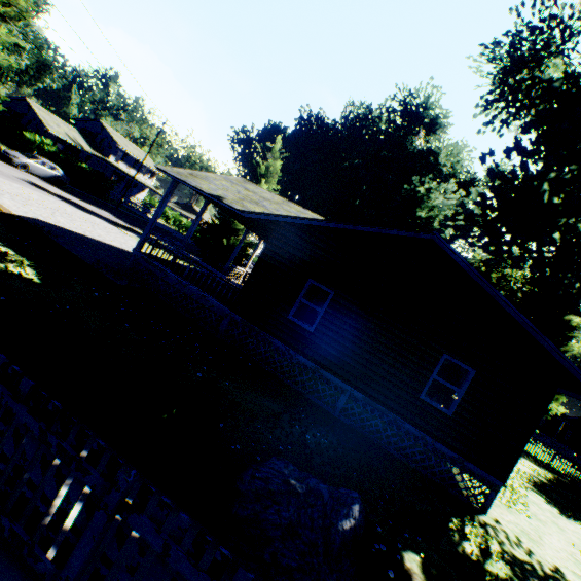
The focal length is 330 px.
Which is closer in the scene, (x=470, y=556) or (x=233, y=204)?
(x=470, y=556)

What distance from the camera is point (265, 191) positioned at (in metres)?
17.5

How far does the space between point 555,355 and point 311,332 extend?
717 centimetres

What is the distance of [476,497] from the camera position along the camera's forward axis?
9723mm

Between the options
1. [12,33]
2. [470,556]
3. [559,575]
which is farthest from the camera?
[12,33]

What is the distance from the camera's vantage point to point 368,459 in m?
8.95

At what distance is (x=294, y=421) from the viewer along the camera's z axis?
8892 mm

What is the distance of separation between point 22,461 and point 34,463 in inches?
108

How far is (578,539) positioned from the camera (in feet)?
40.0

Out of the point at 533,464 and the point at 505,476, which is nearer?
the point at 505,476

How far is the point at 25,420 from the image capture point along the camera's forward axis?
3.06 meters

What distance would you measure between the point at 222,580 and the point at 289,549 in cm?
105

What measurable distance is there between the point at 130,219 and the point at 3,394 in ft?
123

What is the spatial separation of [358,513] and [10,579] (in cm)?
497

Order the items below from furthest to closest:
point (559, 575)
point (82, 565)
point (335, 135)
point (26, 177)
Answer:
point (335, 135), point (26, 177), point (559, 575), point (82, 565)

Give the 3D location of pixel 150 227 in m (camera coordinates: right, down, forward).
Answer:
(-5.68, -2.62, 13.64)

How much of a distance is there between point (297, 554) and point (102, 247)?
1587 centimetres

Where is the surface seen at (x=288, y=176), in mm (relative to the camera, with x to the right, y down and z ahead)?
(-186, -19055, 53778)

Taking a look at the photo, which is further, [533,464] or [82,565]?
[533,464]

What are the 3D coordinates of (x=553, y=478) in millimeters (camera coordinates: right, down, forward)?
(17999, 12744, 22111)

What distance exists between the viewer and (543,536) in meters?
10.5

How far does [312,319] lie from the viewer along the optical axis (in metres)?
21.6

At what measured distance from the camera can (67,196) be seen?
26.7m
